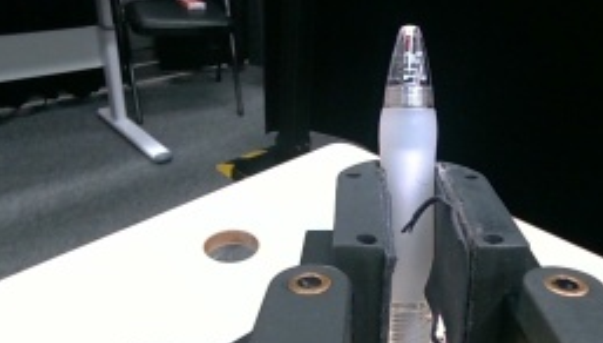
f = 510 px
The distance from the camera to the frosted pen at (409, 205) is nine centimetres.
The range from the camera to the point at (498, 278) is seven centimetres.
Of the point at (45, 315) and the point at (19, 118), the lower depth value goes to the point at (45, 315).
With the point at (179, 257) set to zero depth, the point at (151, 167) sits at one hundred forty-two centimetres.
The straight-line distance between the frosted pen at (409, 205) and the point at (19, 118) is two hundred forty-two centimetres.
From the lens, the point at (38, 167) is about one hundred eighty-five centimetres away.
